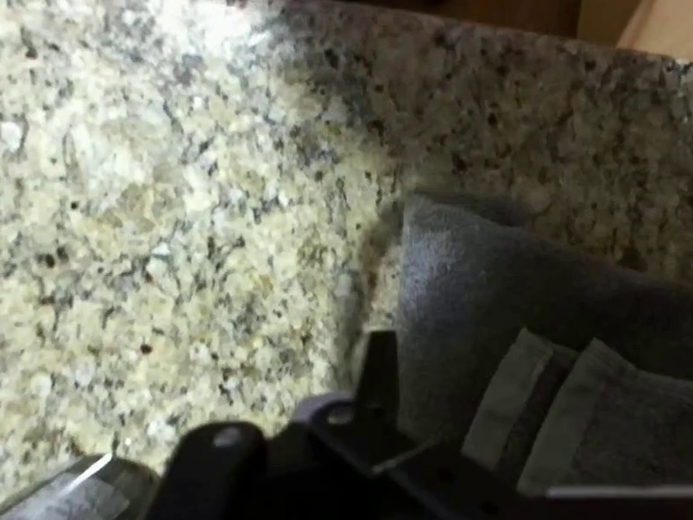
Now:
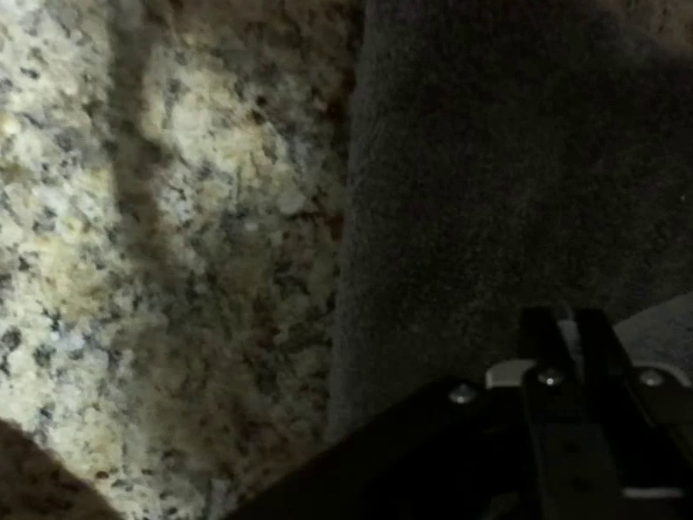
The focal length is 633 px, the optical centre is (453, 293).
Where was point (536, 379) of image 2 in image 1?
on the gripper
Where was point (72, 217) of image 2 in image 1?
[275, 402]
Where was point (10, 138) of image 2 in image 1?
[255, 349]
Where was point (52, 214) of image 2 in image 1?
[265, 399]
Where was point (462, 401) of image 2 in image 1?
on the gripper
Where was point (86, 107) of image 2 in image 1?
[303, 337]
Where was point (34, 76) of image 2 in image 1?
[280, 315]
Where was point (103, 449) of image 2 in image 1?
out of view
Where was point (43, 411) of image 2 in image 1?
out of view
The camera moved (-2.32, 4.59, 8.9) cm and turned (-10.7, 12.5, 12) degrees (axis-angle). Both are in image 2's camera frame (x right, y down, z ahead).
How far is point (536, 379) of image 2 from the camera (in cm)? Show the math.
Same point in image 1: it moves with the camera, so can't triangulate
Estimated depth ≈ 12.8 cm
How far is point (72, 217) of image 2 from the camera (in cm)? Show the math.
Same point in image 1: (275, 402)
Lens distortion: small
Corrected for the turn = (275, 402) rotated by (10.7, -12.5, -12) degrees = (137, 339)
Disparity in y = 339 - 217 = 122 px
Pixels from centre = 339 - 293 = 46 px
Depth = (focal length · move down - pixels from centre · move ahead) / disparity = (633 · 4.59 - 46 · 8.9) / 122 = (2905.47 - 409.4) / 122 = 2496.07 / 122 = 20.5 cm
